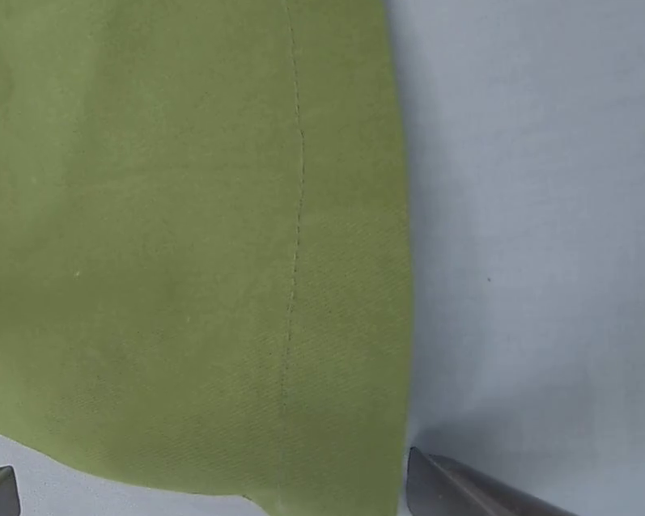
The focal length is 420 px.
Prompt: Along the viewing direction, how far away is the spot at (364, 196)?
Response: 85 millimetres

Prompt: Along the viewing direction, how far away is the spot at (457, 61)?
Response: 80 millimetres

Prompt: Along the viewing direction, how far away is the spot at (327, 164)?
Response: 88 millimetres

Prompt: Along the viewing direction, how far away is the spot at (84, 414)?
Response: 103 millimetres

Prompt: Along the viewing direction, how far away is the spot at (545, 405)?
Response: 79 millimetres

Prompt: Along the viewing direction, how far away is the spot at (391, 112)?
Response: 84 millimetres

